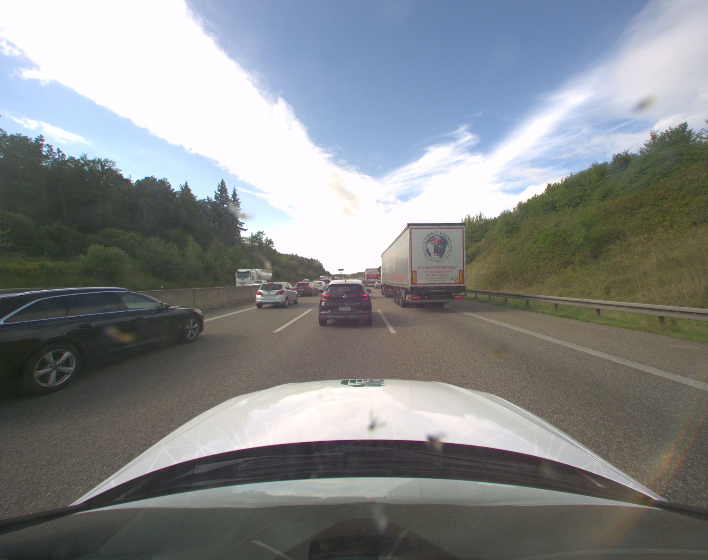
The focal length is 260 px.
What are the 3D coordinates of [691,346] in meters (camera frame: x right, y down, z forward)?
(7.12, 1.43, 5.68)

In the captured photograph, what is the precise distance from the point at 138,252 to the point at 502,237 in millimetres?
53158

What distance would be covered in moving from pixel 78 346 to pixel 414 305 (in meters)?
14.1

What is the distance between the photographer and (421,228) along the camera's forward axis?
1181 cm

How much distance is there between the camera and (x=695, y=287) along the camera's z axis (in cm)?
983

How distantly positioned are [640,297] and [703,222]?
23.1ft

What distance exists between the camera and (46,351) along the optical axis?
3639 mm

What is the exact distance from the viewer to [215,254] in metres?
61.7

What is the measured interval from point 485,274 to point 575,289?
1460 cm

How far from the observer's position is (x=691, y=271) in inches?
432

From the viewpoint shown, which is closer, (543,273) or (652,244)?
(652,244)

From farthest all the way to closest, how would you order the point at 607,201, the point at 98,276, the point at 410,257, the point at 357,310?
the point at 98,276
the point at 607,201
the point at 410,257
the point at 357,310

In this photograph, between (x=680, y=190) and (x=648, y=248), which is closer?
(x=648, y=248)

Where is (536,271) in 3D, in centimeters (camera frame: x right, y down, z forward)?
(1293, -48, 1936)

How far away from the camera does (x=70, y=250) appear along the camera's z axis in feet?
121

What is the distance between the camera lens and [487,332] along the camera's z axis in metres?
7.58

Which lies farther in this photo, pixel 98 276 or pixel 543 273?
pixel 98 276

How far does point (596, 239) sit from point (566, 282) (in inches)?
179

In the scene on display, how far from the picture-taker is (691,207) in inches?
584

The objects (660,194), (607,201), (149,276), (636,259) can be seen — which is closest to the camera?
(636,259)

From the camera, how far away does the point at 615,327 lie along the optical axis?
7885 mm

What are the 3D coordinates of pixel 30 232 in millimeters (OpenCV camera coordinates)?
(-38924, -5409, 31399)

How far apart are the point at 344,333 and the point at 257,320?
4641 millimetres
